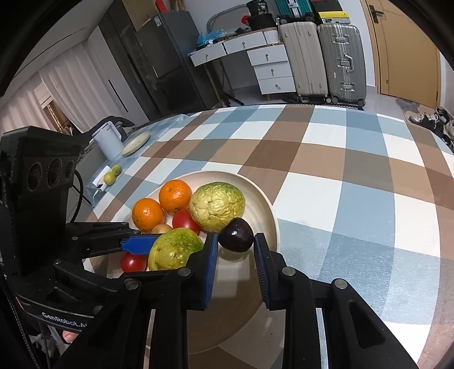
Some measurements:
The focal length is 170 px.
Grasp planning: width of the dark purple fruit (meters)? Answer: 0.024
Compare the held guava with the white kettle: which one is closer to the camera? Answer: held guava
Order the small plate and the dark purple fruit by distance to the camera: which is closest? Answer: dark purple fruit
